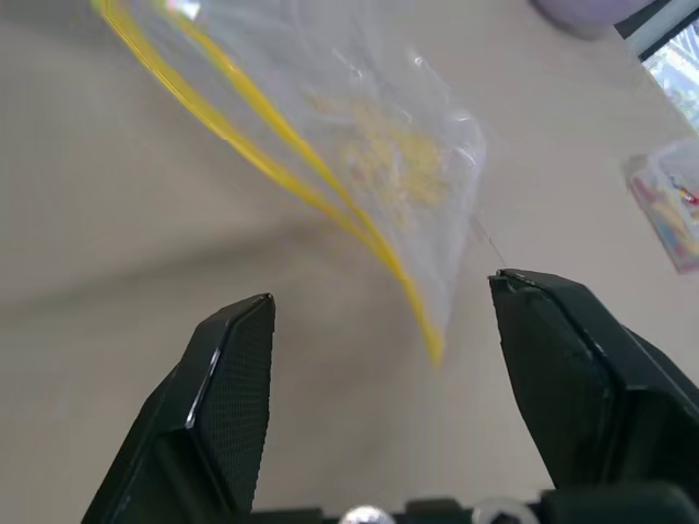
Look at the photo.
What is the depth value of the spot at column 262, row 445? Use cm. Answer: roughly 8.7 cm
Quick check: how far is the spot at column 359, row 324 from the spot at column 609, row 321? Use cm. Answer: roughly 8.6 cm
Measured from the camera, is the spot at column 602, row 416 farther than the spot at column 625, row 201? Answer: no
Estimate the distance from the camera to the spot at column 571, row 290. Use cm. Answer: roughly 7.5 cm
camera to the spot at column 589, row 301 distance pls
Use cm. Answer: roughly 7.1 cm
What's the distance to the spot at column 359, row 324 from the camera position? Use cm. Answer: roughly 14.3 cm
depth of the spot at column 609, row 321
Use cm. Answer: roughly 6.7 cm
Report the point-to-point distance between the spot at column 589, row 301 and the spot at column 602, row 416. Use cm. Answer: roughly 1.9 cm
